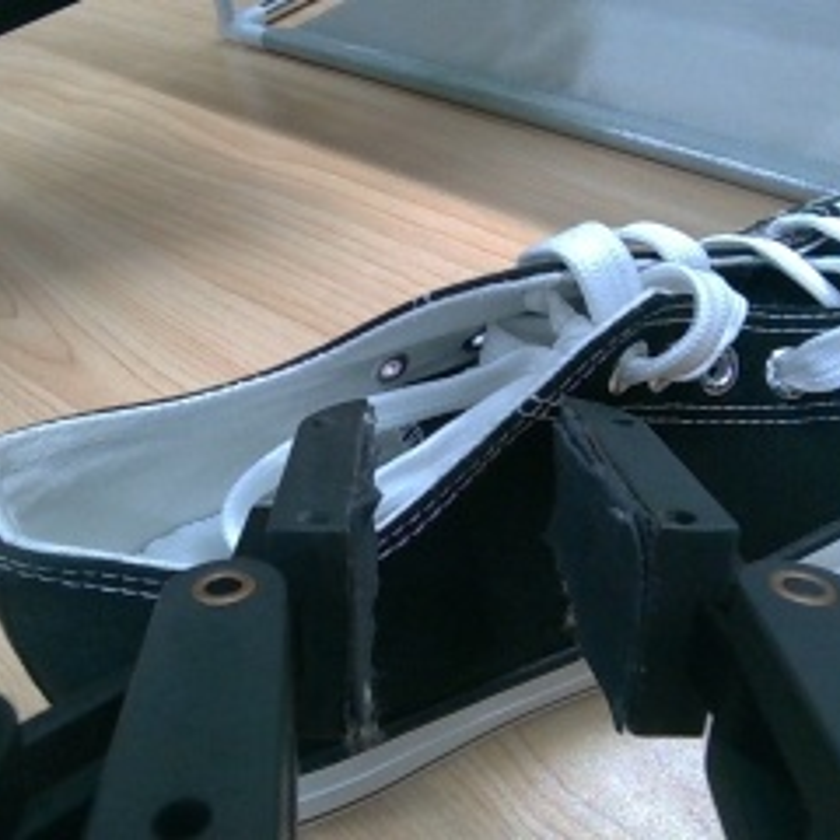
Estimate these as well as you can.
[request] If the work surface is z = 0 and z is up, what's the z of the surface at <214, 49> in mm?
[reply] 0
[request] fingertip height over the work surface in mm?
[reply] 74
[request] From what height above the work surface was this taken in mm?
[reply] 163
